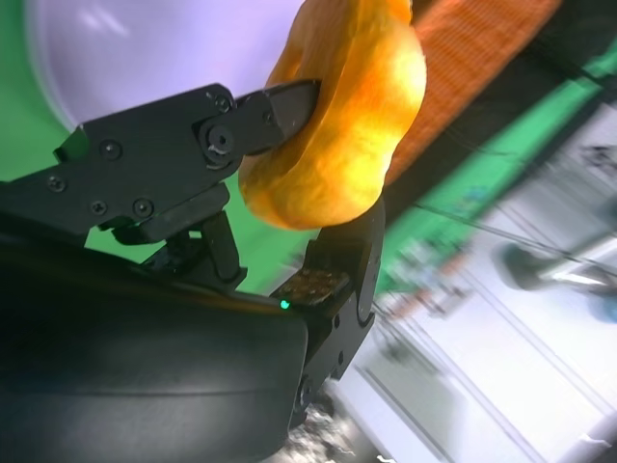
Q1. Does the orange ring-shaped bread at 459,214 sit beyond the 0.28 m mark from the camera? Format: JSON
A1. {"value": null}

Q2. Where in the image do you see the plate, and how far from the camera (in m)? Format: JSON
A2. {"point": [125, 47], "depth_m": 0.22}

Q3. If I'm looking through this camera, how far away is pixel 498,232, in m? Format: JSON
A3. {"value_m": 1.82}

